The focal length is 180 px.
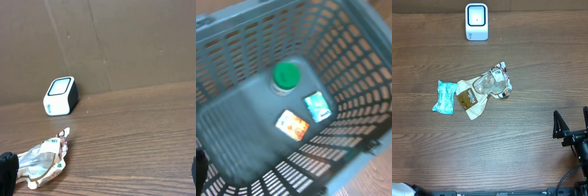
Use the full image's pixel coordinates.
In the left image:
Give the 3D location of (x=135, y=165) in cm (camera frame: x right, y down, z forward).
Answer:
(7.0, 12.5, 32.4)

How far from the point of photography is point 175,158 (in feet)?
1.03

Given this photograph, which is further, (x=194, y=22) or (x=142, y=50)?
(x=142, y=50)

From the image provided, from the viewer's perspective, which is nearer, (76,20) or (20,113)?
(76,20)

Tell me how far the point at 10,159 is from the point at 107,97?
0.55 meters

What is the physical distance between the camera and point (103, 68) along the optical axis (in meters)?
0.64

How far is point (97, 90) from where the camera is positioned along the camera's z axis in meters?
0.68

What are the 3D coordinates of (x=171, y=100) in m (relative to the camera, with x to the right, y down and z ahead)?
(0.211, 0.009, 0.491)

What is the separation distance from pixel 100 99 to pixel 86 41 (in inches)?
8.00

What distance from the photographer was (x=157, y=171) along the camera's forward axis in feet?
0.98

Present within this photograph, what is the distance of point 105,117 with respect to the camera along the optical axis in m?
0.50

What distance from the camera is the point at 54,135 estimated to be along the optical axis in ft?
1.60

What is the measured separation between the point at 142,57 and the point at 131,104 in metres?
0.17

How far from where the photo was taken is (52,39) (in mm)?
634

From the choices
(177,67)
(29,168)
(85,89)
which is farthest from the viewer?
(85,89)

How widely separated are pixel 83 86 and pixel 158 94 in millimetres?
288

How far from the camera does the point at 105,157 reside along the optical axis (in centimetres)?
36.2
